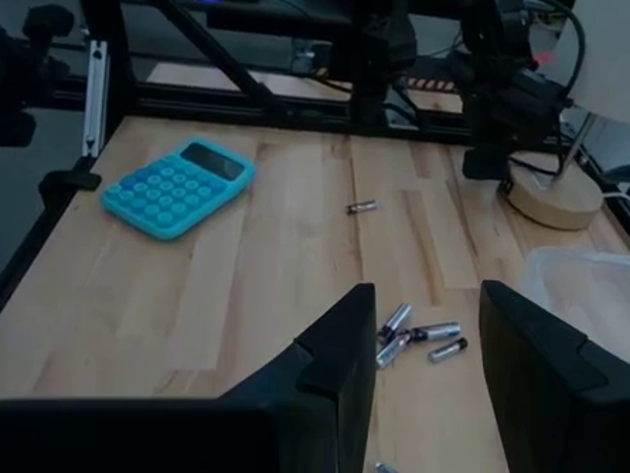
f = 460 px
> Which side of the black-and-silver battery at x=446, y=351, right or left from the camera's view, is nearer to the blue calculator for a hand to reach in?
left
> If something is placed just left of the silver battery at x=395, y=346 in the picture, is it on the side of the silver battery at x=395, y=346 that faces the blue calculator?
yes
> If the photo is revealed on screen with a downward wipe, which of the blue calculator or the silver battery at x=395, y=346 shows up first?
the blue calculator
